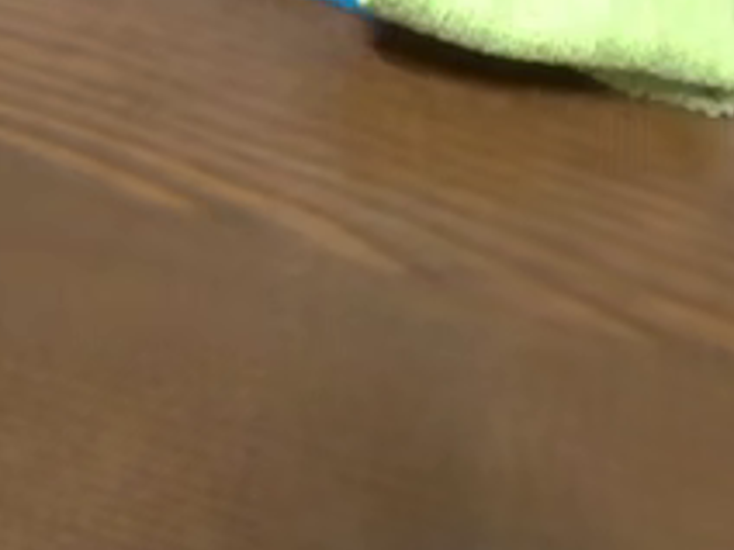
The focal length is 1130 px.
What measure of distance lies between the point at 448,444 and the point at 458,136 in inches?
5.01

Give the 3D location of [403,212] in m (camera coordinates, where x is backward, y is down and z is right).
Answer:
(-0.345, -0.019, 0.012)

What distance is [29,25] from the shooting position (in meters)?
0.382

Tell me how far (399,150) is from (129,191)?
87 millimetres

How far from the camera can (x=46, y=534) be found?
254 mm

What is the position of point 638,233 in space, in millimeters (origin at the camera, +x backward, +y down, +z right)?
(-356, -13, 88)

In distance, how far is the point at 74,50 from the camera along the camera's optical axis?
0.377m

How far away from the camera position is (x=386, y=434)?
0.938ft

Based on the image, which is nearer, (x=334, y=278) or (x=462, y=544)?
(x=462, y=544)

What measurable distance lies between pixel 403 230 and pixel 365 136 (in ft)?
0.144

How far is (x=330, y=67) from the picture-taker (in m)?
0.392

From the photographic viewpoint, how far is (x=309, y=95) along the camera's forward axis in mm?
379

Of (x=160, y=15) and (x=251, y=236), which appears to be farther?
(x=160, y=15)

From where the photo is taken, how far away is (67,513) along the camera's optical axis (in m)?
0.258

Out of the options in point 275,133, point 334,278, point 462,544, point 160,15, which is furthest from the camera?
point 160,15

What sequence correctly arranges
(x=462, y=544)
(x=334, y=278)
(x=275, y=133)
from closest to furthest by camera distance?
(x=462, y=544)
(x=334, y=278)
(x=275, y=133)

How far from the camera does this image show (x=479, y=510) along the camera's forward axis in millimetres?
273

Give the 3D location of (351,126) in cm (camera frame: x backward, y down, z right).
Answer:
(-37.2, -4.8, -0.4)

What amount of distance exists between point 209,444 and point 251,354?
31 mm

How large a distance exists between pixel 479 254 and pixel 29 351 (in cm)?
12.9

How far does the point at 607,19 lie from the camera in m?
0.378

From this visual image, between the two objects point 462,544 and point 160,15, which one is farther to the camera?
point 160,15

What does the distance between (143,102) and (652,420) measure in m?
0.185
